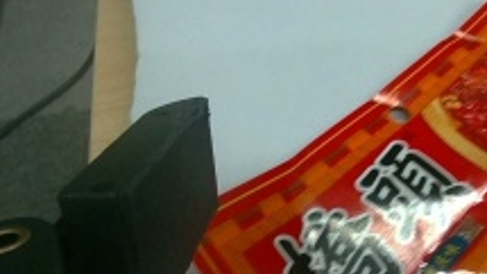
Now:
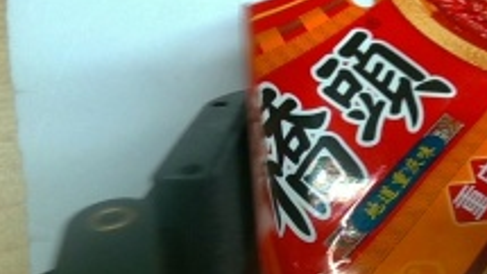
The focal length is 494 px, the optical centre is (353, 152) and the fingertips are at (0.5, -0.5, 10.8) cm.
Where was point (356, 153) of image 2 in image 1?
[394, 250]
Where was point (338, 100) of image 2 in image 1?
[379, 205]
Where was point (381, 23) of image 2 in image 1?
[415, 136]
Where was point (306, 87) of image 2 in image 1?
[352, 198]
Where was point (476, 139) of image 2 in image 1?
out of view
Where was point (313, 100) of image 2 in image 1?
[357, 208]
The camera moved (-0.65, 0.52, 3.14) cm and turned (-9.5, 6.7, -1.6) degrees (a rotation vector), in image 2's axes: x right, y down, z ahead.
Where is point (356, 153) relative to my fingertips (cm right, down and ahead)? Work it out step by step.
In image 1: (394, 250)
Lens distortion: small
Without the rotation = (394, 250) rotated by (9.5, -6.7, 1.6) degrees = (334, 167)
Disparity in x = 334 - 356 = -22 px
Pixels from centre = 334 - 353 = -19 px
Depth = (focal length × move right - pixels from centre × move ahead) / disparity = (494 × (-0.65) - (-19) × 3.14) / (-22) = (-321.1 - (-59.66)) / (-22) = -261.44 / (-22) = 11.9 cm
Right of the camera = (x - centre x) × depth / focal length = (356 - 353) × 11.9 / 494 = 0.1 cm
Down from the camera = (y - centre y) × depth / focal length = (153 - 152) × 11.9 / 494 = 0.0 cm
From the fingertips = (right, down, depth) - fingertips = (0.1, 0.0, 11.9) - (0.5, -0.5, 10.8) = (-0.4, 0.5, 1.1) cm
Would the fingertips close on that exact spot? maybe
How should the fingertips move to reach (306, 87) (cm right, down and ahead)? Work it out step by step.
In image 1: (352, 198)
Lens distortion: small
Without the rotation = (352, 198) rotated by (9.5, -6.7, 1.6) degrees = (294, 115)
Disparity in y = 115 - 87 = 28 px
Pixels from centre = 115 - 152 = -37 px
Depth = (focal length × move down - pixels from centre × move ahead) / disparity = (494 × 0.52 - (-37) × 3.14) / 28 = (256.88 - (-116.18)) / 28 = 373.06 / 28 = 13.3 cm
Right of the camera = (x - centre x) × depth / focal length = (306 - 353) × 13.3 / 494 = -1.3 cm
Down from the camera = (y - centre y) × depth / focal length = (87 - 152) × 13.3 / 494 = -1.8 cm
From the fingertips = (right, down, depth) - fingertips = (-1.3, -1.8, 13.3) - (0.5, -0.5, 10.8) = (-1.8, -1.3, 2.5) cm
Would the fingertips close on that exact spot? no
